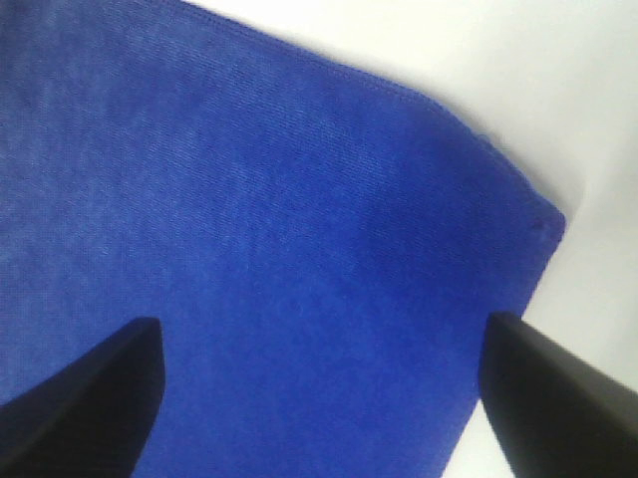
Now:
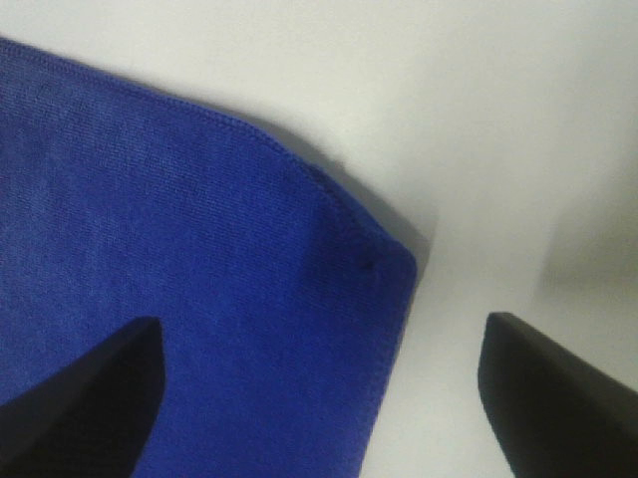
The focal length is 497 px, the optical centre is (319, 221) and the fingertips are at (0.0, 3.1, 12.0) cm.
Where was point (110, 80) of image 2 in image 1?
[279, 43]
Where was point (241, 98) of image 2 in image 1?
[410, 72]
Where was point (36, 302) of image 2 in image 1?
[165, 242]
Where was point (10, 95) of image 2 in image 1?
[173, 48]
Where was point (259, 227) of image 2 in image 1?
[408, 187]
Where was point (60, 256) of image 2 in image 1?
[198, 201]
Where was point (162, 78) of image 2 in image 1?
[328, 46]
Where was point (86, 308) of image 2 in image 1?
[219, 251]
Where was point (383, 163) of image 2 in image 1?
[538, 139]
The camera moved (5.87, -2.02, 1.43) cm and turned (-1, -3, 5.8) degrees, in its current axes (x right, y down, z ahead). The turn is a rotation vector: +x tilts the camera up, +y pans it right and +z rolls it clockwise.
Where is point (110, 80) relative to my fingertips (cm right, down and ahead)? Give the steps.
In image 1: (279, 43)
Lens distortion: small
With the camera's turn undone = (279, 43) rotated by (1, 3, -5.8) degrees = (287, 38)
Parallax in x = 287 - 110 = 177 px
Pixels from centre = 287 - 319 = -32 px
Depth = (focal length * move right - pixels from centre * move ahead) / parallax = (497 * 5.87 - (-32) * 1.43) / 177 = (2917.39 - (-45.76)) / 177 = 2963.15 / 177 = 16.7 cm
Right of the camera = (x - centre x) * depth / focal length = (110 - 319) * 16.7 / 497 = -7.0 cm
Down from the camera = (y - centre y) * depth / focal length = (80 - 221) * 16.7 / 497 = -4.7 cm
Offset = (right, down, depth) - fingertips = (-7.0, -4.7, 16.7) - (0.0, 3.1, 12.0) = (-7.0, -7.8, 4.7) cm
Between the fingers? no
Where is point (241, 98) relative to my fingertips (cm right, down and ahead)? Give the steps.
In image 1: (410, 72)
Lens distortion: small
With the camera's turn undone = (410, 72) rotated by (1, 3, -5.8) degrees = (421, 51)
Parallax in x = 421 - 241 = 180 px
Pixels from centre = 421 - 319 = 102 px
Depth = (focal length * move right - pixels from centre * move ahead) / parallax = (497 * 5.87 - 102 * 1.43) / 180 = (2917.39 - 145.86) / 180 = 2771.53 / 180 = 15.4 cm
Right of the camera = (x - centre x) * depth / focal length = (241 - 319) * 15.4 / 497 = -2.4 cm
Down from the camera = (y - centre y) * depth / focal length = (98 - 221) * 15.4 / 497 = -3.8 cm
Offset = (right, down, depth) - fingertips = (-2.4, -3.8, 15.4) - (0.0, 3.1, 12.0) = (-2.4, -6.9, 3.4) cm
Between the fingers? no
